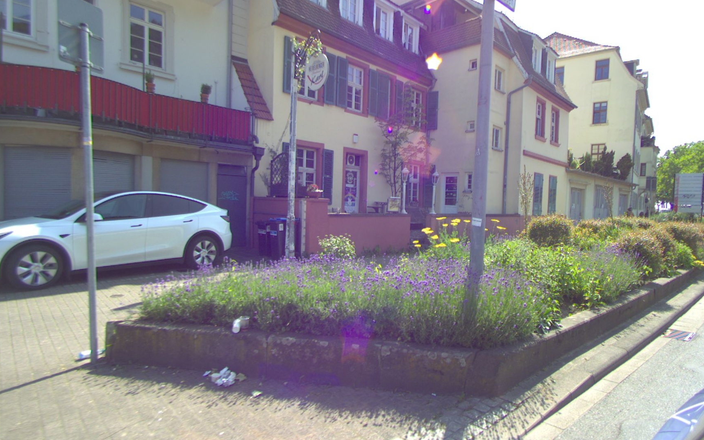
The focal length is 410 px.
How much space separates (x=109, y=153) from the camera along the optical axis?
9.41 meters

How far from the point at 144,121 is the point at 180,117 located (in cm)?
88

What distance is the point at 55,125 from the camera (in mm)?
8291

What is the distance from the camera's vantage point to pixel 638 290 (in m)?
6.03

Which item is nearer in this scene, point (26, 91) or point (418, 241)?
point (418, 241)

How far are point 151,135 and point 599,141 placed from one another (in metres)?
35.8

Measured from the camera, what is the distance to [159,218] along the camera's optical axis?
8143mm

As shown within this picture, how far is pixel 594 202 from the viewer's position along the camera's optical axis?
2635 cm

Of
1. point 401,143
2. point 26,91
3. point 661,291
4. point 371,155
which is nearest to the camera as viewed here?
point 661,291

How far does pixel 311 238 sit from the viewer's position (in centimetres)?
1042

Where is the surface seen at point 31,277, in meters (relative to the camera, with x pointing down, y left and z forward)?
(0.87, 5.04, 6.48)

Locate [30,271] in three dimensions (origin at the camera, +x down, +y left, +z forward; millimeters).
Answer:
(781, 5100, 6541)

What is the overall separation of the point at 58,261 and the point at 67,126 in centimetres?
313

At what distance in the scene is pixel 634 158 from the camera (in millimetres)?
31799

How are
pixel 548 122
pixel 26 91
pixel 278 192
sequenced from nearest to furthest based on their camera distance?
pixel 26 91
pixel 278 192
pixel 548 122

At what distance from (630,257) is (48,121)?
1082 cm

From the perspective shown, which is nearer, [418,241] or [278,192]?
[418,241]

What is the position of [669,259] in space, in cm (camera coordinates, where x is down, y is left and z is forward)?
(76, -642, 815)

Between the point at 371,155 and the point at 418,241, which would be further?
the point at 371,155

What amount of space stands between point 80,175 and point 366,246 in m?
7.09

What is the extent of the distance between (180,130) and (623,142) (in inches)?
1384

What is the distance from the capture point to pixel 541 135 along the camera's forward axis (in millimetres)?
19592

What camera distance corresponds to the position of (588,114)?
114ft
